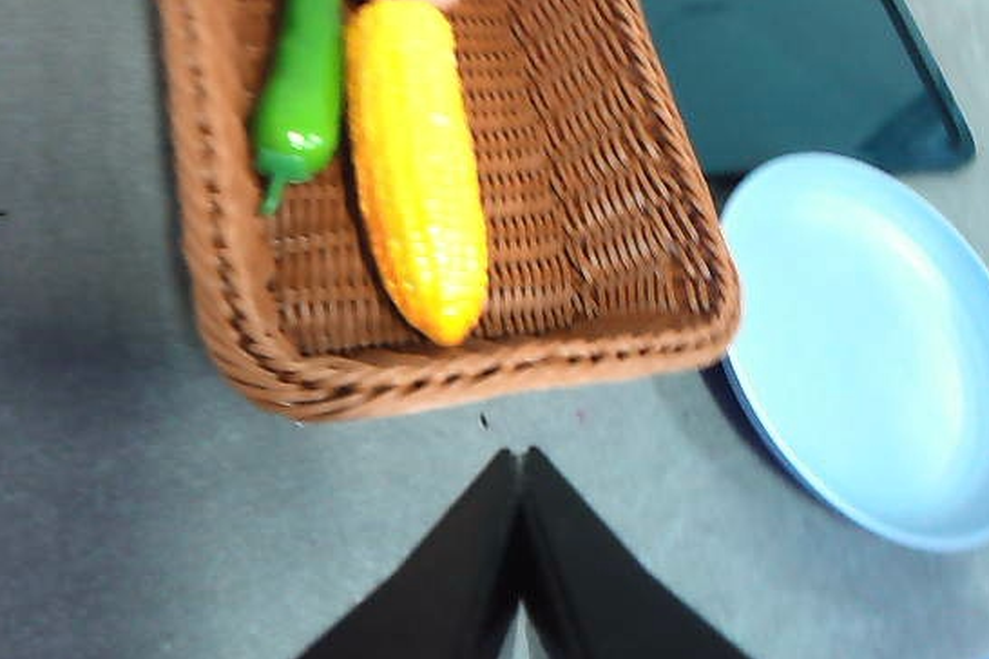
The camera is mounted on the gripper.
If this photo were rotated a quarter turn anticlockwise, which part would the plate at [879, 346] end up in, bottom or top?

top

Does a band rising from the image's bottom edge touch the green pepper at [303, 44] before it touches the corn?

no

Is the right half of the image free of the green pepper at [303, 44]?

yes

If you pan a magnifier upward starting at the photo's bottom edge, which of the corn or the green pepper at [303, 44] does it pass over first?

the corn

